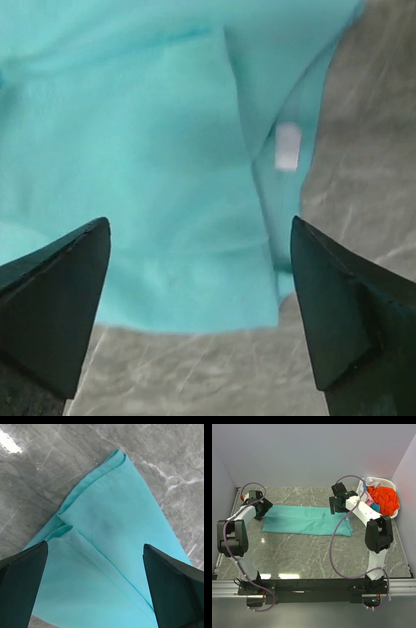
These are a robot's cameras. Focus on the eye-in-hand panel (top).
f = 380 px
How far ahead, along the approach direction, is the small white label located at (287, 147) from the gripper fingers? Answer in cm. Approximately 9.0 centimetres.
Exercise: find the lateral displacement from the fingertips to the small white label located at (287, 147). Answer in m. It comes to 0.052 metres right.
